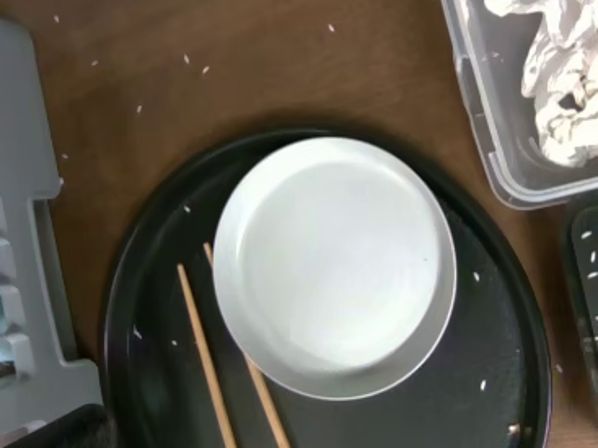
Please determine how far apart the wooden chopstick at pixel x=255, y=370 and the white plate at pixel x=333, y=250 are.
4.6 inches
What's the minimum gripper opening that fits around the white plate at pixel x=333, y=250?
7.1 inches
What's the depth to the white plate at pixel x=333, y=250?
15.5 inches
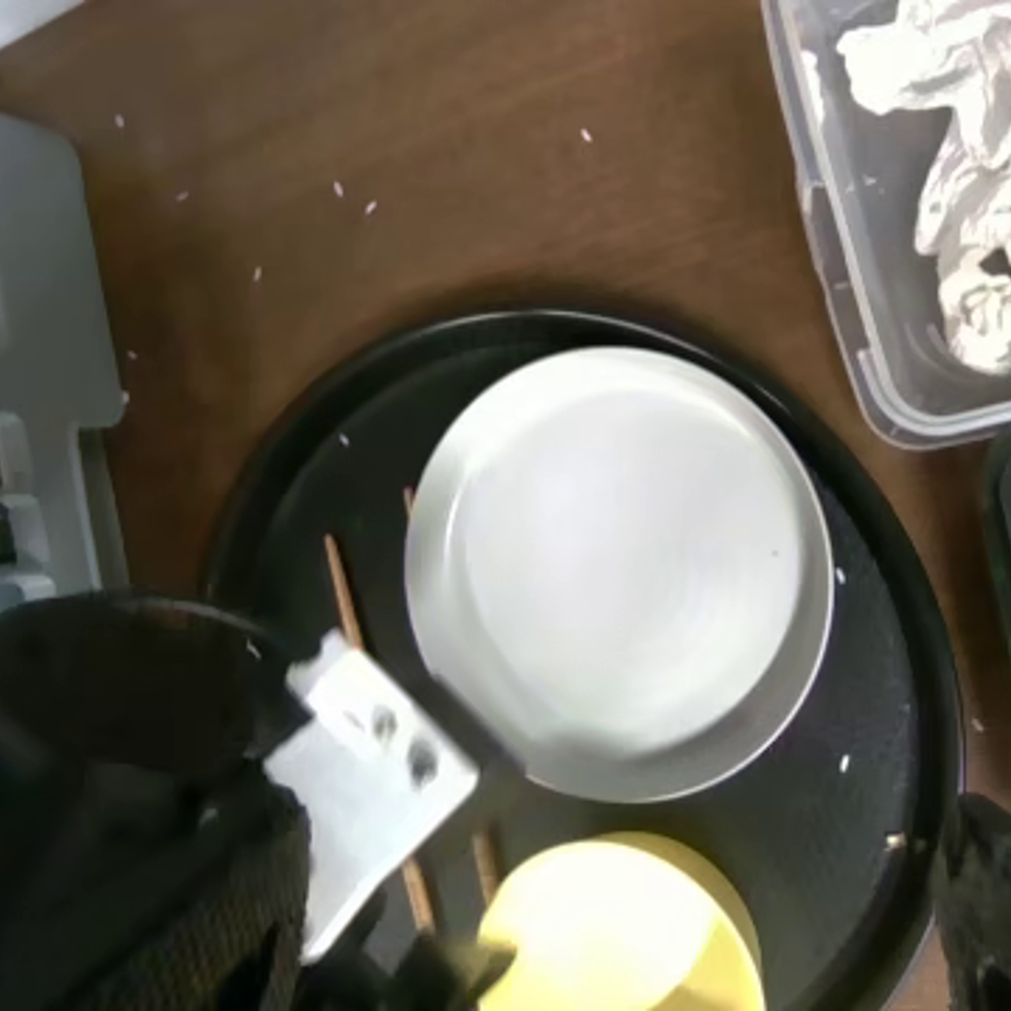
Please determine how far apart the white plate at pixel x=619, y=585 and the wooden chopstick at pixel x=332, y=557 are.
5.7 inches
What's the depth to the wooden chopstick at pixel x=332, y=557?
17.2 inches
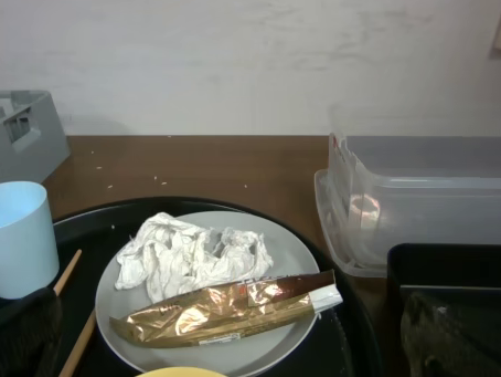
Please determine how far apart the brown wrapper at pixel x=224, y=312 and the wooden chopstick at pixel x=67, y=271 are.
6.6 inches
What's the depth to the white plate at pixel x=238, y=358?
10.2 inches
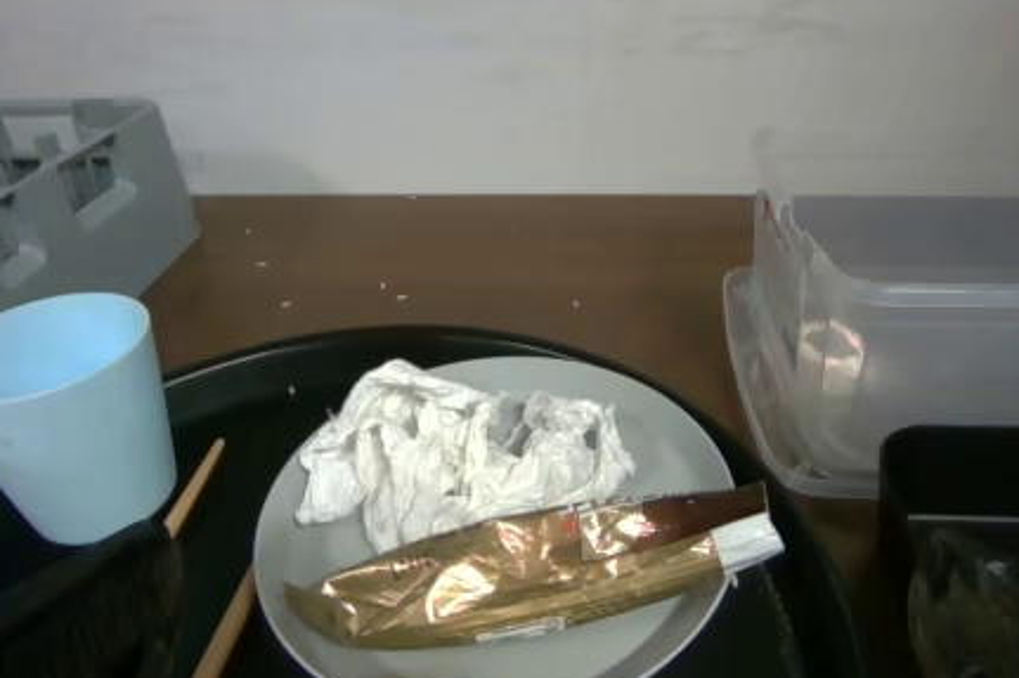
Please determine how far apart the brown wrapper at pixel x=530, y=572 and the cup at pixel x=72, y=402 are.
6.9 inches
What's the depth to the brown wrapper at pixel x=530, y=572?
10.3 inches
